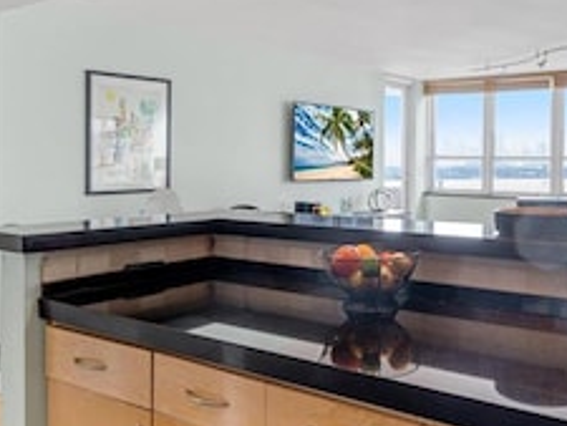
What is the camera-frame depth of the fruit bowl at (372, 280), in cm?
179.4
